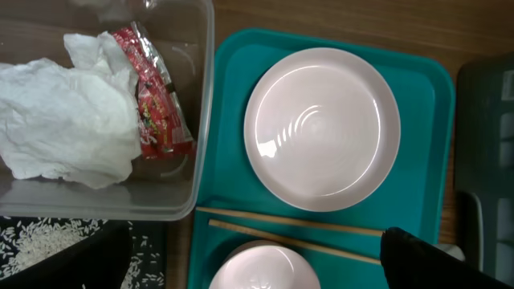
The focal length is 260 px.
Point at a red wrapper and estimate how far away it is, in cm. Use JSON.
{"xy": [166, 140], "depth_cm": 28.2}
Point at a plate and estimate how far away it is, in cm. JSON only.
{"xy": [322, 116], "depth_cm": 31.6}
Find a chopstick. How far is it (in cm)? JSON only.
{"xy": [274, 219], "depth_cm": 31.1}
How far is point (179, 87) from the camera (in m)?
0.297
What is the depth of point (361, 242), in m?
0.329
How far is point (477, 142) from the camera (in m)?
0.322
